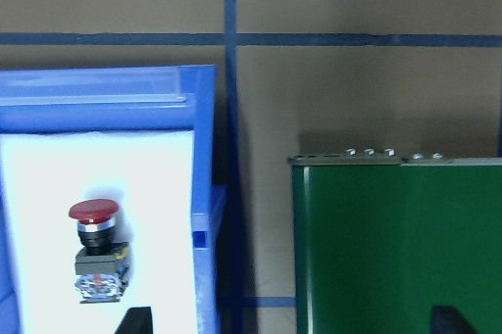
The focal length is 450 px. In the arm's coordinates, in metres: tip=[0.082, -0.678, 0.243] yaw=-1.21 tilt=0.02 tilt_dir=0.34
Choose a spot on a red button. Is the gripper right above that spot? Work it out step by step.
Red button: pixel (91, 212)
Spot straight below the gripper: (276, 192)
Error right in the image ≈ -0.143 m
Error up in the image ≈ -0.002 m
Image right, in the arm's axes = (cos(yaw), sin(yaw)) = (cos(-1.21), sin(-1.21)) = (0.353, -0.936)
Image up, in the arm's axes = (-sin(yaw), cos(yaw)) = (0.936, 0.353)
Move = error right × image right + error up × image up = -0.143 × (0.353, -0.936) + (-0.002) × (0.936, 0.353) = (-0.052, 0.133) m
Target = tip + move = (0.082, -0.678) + (-0.052, 0.133) = (0.030, -0.545) m
Distance to move = √((-0.052)² + 0.133²) = 0.143 m
Lined up (within 0.02 m)? 0.143 ≥ 0.02, so no
